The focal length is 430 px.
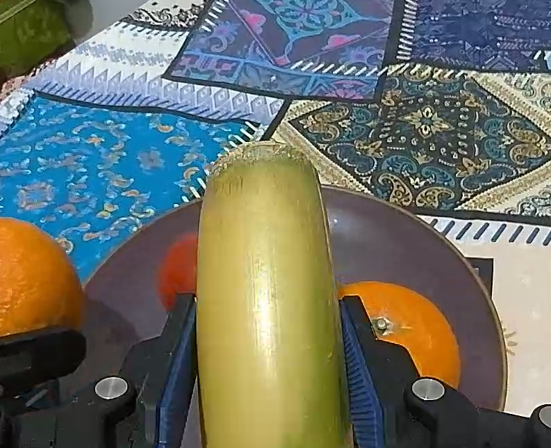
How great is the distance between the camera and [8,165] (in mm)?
295

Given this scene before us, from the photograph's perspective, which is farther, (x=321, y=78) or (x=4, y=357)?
(x=321, y=78)

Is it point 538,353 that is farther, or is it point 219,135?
point 219,135

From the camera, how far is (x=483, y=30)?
349mm

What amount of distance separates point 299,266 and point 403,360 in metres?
0.033

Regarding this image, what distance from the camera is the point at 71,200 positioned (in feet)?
0.894

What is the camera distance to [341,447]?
90 millimetres

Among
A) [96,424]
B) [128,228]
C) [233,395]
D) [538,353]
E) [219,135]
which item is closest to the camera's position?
[96,424]

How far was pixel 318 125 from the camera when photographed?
0.321 meters

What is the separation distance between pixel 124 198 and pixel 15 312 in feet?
0.517

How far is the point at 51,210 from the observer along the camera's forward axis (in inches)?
10.60

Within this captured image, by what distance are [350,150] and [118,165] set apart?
169 millimetres

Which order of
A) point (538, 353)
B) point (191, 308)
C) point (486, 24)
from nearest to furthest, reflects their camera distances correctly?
point (191, 308) → point (538, 353) → point (486, 24)

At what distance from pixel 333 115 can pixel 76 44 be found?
153.6 cm

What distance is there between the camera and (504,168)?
253 millimetres

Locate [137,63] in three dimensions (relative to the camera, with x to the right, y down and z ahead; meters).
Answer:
(-0.140, -0.162, 0.400)

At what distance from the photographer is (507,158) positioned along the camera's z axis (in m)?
0.260

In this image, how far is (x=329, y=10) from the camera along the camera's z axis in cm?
41.7

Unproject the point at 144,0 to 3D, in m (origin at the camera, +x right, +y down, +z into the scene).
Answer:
(-0.444, -0.759, 1.275)

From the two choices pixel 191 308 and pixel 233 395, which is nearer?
pixel 233 395

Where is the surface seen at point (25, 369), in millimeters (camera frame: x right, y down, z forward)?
(-72, 43, 104)

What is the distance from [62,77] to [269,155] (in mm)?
379
